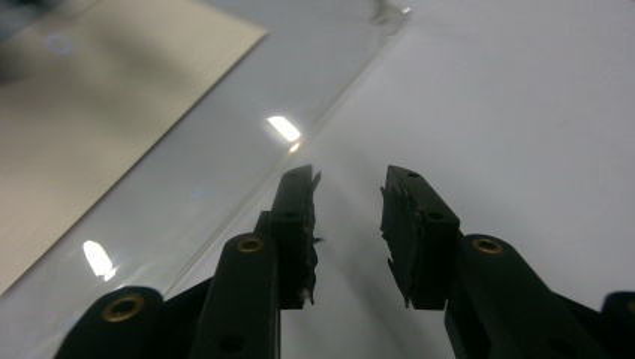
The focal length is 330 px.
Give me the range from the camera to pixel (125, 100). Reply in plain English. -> 177 mm from the camera.
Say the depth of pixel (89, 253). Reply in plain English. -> It's roughly 138 mm from the lens.
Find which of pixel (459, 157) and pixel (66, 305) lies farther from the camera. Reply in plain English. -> Pixel (459, 157) is more distant.
